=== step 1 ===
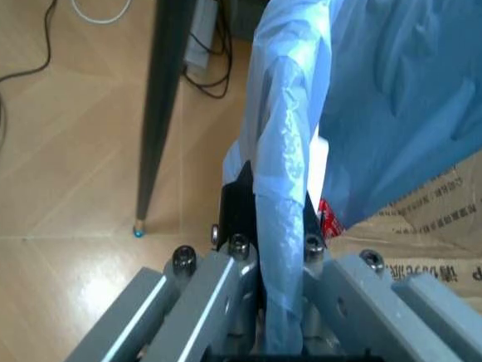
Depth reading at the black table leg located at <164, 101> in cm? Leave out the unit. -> 38.6
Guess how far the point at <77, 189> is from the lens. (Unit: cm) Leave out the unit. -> 73.2
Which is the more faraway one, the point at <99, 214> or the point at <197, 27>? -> point at <197, 27>
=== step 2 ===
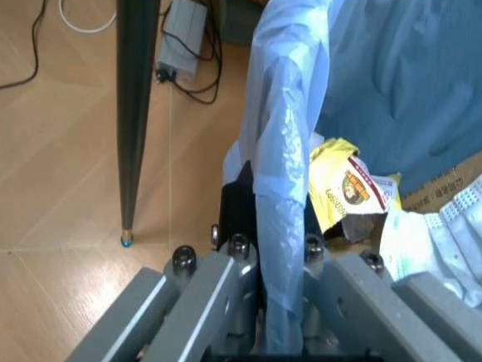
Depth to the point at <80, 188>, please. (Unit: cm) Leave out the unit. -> 74.5
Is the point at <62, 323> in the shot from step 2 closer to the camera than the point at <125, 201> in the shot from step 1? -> yes
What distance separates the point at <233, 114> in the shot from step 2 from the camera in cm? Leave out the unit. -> 95.7
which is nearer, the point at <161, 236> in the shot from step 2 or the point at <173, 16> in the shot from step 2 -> point at <161, 236> in the shot from step 2
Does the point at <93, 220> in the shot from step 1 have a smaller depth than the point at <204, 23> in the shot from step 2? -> yes
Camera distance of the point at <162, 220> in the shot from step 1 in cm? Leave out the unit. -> 77.8
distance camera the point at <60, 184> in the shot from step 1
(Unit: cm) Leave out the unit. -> 72.3
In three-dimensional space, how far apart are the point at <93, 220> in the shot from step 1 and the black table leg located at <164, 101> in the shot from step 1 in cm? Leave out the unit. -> 47.4
